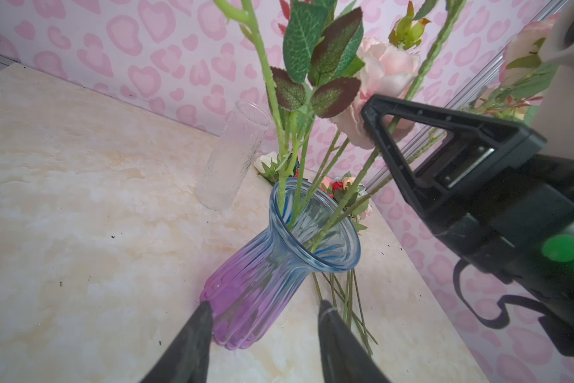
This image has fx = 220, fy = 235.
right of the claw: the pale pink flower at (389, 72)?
Yep
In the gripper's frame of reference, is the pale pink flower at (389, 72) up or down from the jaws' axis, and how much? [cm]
The gripper's vertical error to the pale pink flower at (389, 72), expressed in its own frame, is 9 cm up.
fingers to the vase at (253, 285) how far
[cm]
Straight-line range from the fingertips to the vase at (253, 285): 16 cm.
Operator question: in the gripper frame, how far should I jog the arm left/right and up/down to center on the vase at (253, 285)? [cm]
Aligning the claw with the vase at (253, 285) in the gripper frame takes 1 cm left and 11 cm down.
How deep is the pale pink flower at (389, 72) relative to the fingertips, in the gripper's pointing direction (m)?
The along-axis distance from the fingertips to the pale pink flower at (389, 72) works out to 0.12 m.
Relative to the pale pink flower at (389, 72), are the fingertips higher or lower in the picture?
The fingertips are lower in the picture.
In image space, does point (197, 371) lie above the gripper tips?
Nope.
